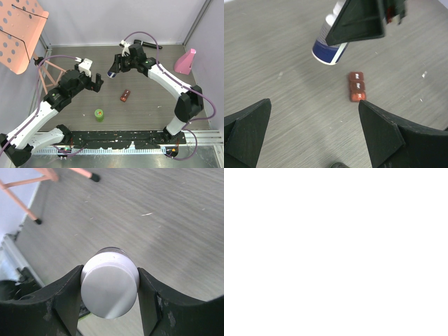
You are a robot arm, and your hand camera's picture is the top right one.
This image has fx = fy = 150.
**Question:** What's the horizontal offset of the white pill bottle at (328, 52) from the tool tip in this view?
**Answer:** 2.1cm right

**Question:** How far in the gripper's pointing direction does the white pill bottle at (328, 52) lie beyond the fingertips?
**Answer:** 10.5cm

